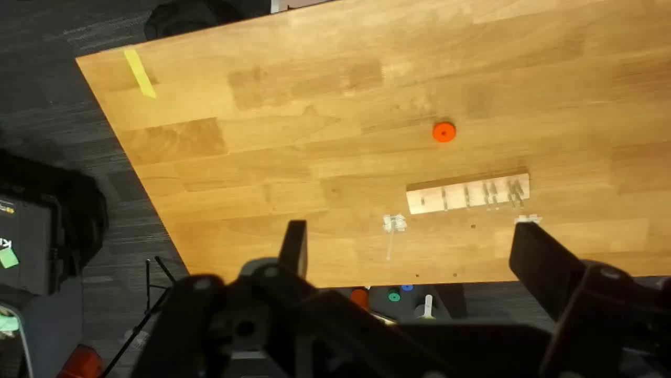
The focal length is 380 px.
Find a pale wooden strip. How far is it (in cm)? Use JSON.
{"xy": [456, 199], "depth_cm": 72.9}
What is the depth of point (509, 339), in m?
0.090
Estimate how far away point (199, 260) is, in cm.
94.4
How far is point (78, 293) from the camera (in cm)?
215.7
